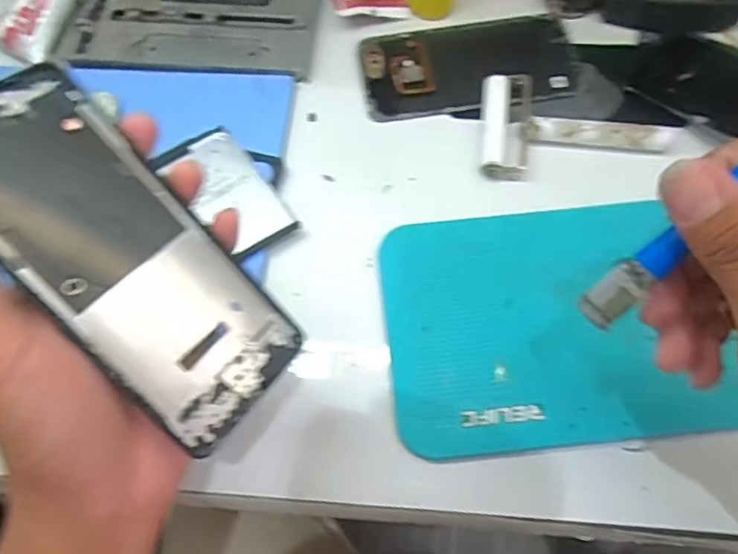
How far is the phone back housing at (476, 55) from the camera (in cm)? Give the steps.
Endpoints: (363, 82), (575, 53)
Actual size ~ 15.1 cm
Size in the image = sqrt((575 - 363)**2 + (82 - 53)**2) = 214 px
Focal length ~ 590 px
Distance = focal length * actual size / size in the image = 590 * 15.1 / 214 = 41.6 cm
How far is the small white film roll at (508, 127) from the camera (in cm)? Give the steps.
Endpoints: (508, 76), (508, 180)
Actual size ~ 6.9 cm
Size in the image = 180 - 76 = 104 px
Distance = focal length * actual size / size in the image = 590 * 6.9 / 104 = 39.1 cm
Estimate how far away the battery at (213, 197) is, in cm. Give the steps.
Endpoints: (182, 141), (274, 242)
Actual size ~ 8.5 cm
Size in the image = sqrt((274 - 182)**2 + (242 - 141)**2) = 137 px
Distance = focal length * actual size / size in the image = 590 * 8.5 / 137 = 36.6 cm
